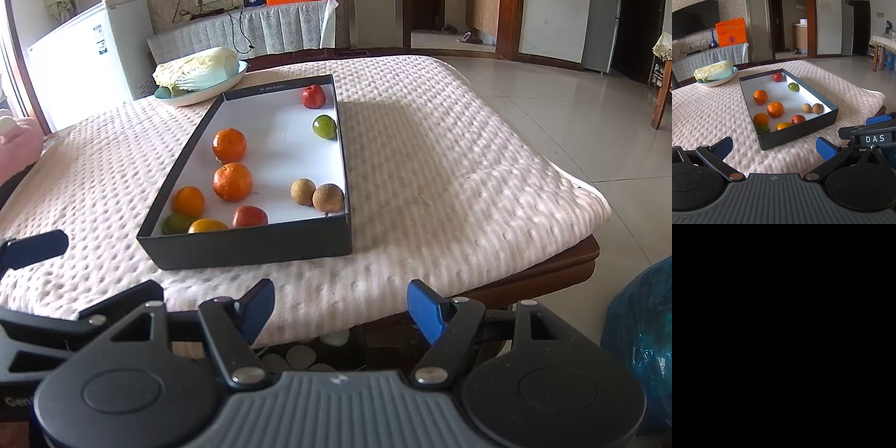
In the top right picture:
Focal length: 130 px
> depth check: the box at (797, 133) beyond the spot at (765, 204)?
yes
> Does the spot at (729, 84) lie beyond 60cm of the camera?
no
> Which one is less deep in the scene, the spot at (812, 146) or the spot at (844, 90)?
spot at (812, 146)
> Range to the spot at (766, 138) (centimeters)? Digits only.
21.2
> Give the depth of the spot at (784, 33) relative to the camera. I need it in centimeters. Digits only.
311.4
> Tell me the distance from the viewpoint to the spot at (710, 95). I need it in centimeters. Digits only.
42.1
